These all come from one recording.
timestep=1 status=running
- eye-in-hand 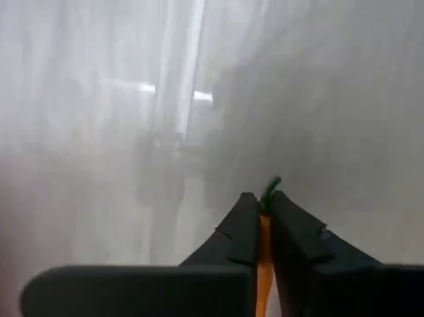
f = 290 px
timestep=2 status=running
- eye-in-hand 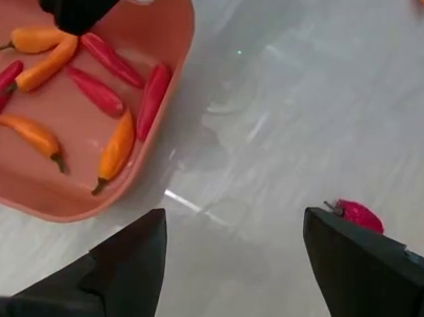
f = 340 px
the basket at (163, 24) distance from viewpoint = 0.216 m
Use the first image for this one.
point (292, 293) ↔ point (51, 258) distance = 0.113 m
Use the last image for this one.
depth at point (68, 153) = 0.236 m
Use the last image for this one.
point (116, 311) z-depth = 0.063 m
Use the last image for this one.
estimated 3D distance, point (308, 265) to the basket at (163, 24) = 0.188 m
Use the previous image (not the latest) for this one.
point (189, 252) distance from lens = 0.126 m
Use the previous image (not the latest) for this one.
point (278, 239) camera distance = 0.082 m
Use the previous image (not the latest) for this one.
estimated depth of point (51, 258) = 0.134 m
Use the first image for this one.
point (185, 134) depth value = 0.116 m
